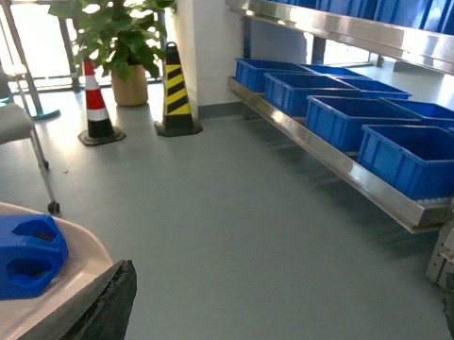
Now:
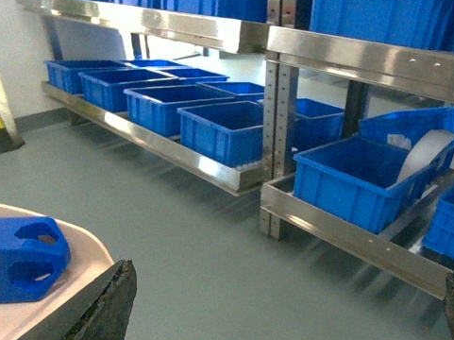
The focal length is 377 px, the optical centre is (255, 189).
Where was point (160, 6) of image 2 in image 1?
[373, 16]
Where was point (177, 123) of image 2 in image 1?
[358, 139]
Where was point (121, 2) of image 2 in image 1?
[328, 10]
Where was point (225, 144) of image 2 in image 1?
[411, 173]
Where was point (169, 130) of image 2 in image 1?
[346, 145]
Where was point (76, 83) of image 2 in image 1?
[260, 82]
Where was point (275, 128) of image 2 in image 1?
out of view
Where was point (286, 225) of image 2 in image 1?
out of view
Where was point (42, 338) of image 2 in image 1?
on the gripper
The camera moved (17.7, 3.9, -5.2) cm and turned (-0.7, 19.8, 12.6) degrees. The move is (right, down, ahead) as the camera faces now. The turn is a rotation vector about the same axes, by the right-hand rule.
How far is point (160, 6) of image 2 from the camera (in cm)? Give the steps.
Same point in image 1: (373, 16)
Lens distortion: small
Corrected for the turn = (373, 16) rotated by (0.7, -19.8, -12.6) degrees = (201, 8)
Parallax in x = 201 - 160 = 41 px
Pixels from centre = 201 - 255 = -54 px
Depth = (focal length * move right - pixels from centre * move ahead) / parallax = (377 * 17.7 - (-54) * (-5.2)) / 41 = (6672.9 - 280.8) / 41 = 6392.1 / 41 = 155.9 cm
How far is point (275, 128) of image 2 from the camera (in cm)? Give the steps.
Same point in image 1: out of view, so can't triangulate
Estimated depth: about 147.8 cm
